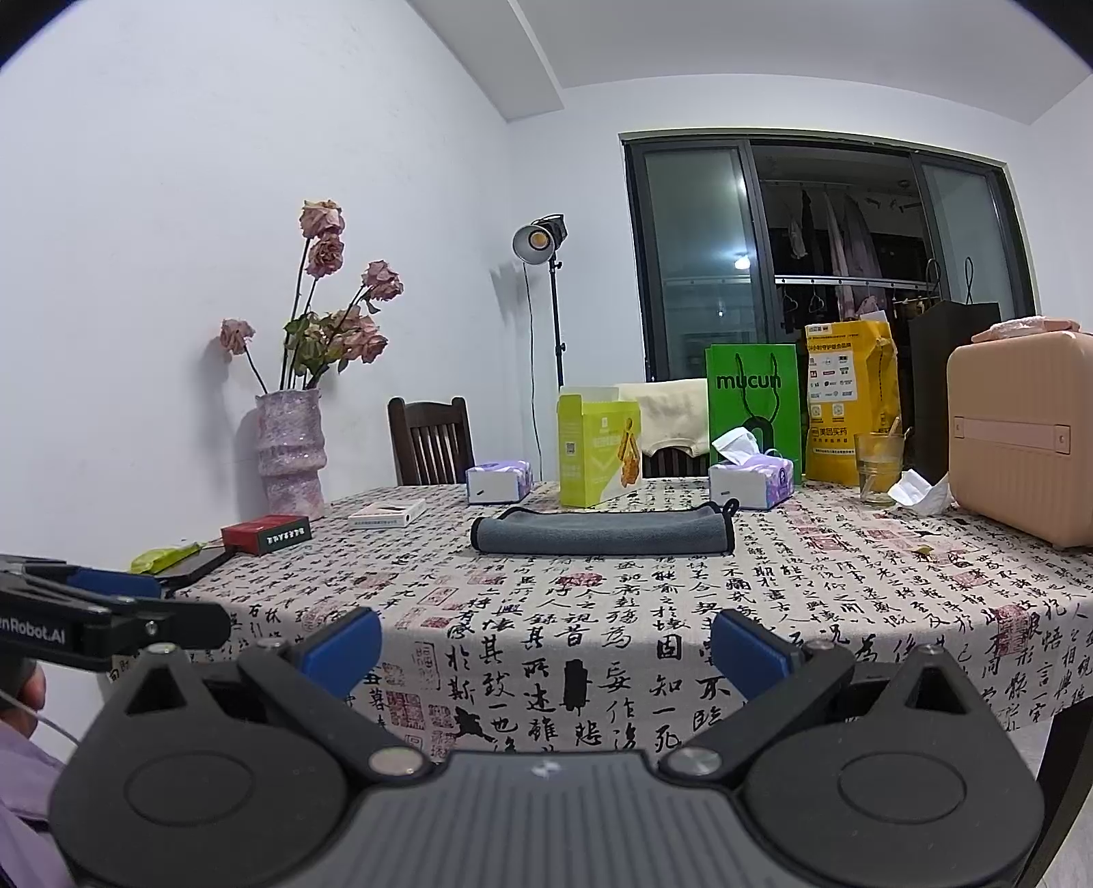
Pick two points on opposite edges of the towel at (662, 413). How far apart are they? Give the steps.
True size ≈ 23.7 cm
Edges: (661, 382), (665, 447)
Size in the image = √((665 − 661)² + (447 − 382)²) = 65 px
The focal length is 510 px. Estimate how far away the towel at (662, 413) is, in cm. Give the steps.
Distance = focal length × true size / size in the image = 510 × 23.7 / 65 = 186.0 cm
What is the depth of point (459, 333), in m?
1.773
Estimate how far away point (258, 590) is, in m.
0.480
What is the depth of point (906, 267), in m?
2.840
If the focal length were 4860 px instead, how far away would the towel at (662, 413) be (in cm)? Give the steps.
Distance = focal length × true size / size in the image = 4860 × 23.7 / 65 = 1772.0 cm
